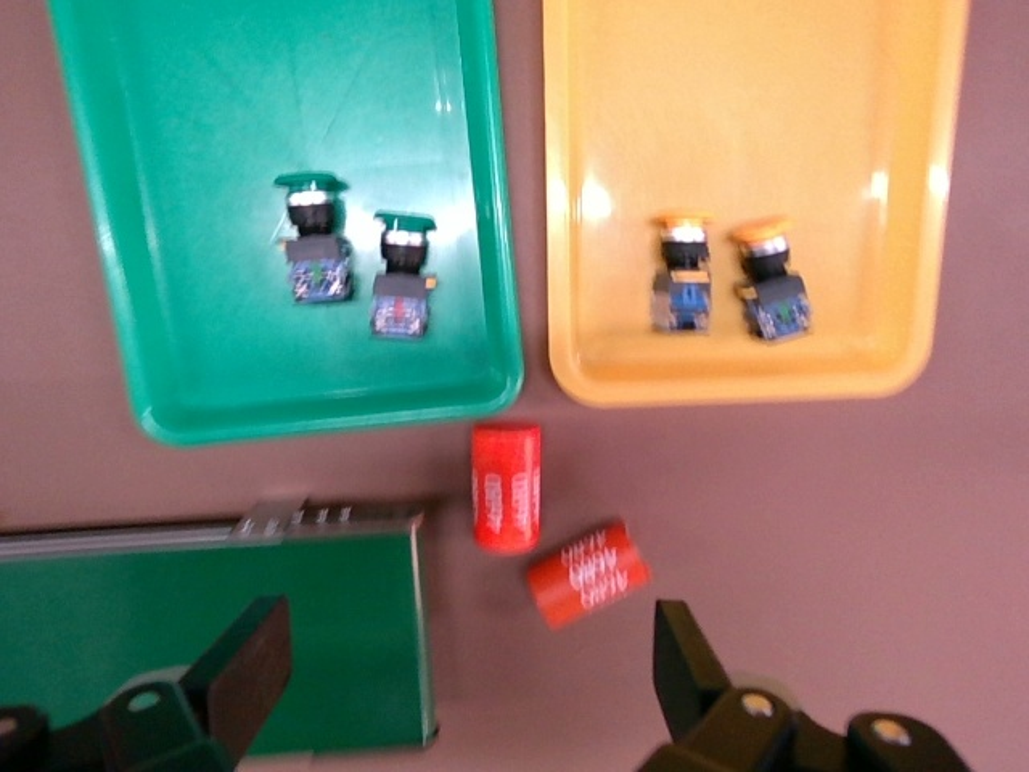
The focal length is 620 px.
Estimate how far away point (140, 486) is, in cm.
42.8
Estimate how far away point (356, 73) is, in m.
0.391
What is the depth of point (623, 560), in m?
0.431
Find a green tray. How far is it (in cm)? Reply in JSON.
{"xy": [201, 97], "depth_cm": 38.7}
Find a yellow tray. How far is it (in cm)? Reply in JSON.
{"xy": [809, 111], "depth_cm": 41.6}
